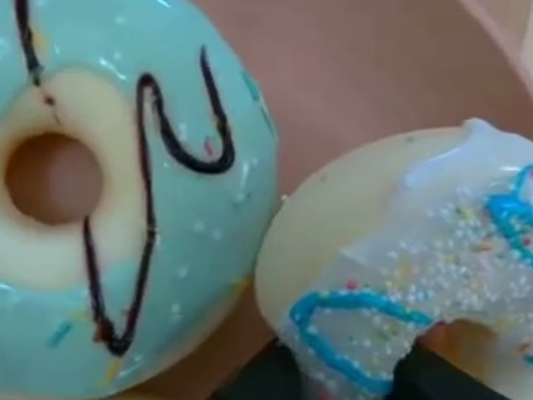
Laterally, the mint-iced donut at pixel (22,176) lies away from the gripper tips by 6.4 centimeters to the left.
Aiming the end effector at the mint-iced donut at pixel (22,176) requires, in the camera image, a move up.
